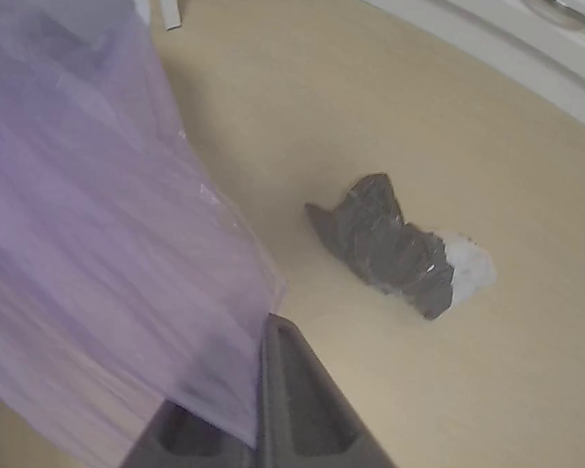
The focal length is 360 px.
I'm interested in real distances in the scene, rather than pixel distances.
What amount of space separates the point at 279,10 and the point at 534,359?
63.9 cm

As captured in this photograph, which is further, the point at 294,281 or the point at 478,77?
the point at 478,77

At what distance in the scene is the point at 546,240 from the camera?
44.4cm

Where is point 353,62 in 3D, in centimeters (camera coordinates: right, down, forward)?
(10.2, -26.0, 51.3)

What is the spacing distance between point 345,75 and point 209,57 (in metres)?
0.212

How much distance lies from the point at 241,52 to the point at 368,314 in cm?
41.1

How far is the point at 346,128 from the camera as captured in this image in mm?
471

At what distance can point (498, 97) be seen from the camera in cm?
51.7

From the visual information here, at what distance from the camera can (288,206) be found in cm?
42.7

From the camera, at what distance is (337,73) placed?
50.2 cm

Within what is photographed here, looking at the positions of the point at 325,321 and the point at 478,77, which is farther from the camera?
the point at 478,77

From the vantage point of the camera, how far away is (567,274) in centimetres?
43.2

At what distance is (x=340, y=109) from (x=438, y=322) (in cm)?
29.9

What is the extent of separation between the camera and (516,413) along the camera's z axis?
0.375 metres

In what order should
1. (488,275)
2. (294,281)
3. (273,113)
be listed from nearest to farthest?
(488,275) → (294,281) → (273,113)

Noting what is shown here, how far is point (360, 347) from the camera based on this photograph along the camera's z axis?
38.5cm

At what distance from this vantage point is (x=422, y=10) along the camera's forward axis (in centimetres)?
52.2

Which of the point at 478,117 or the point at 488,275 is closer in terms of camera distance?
the point at 488,275

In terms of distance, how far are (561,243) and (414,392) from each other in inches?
11.16

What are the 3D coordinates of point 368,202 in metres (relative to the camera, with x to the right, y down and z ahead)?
(0.084, -0.033, 0.396)

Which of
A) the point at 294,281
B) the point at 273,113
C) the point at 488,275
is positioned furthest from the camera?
the point at 273,113

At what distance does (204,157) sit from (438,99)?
14.13 inches

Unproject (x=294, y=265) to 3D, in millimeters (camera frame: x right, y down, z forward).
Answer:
(3, 35, 405)
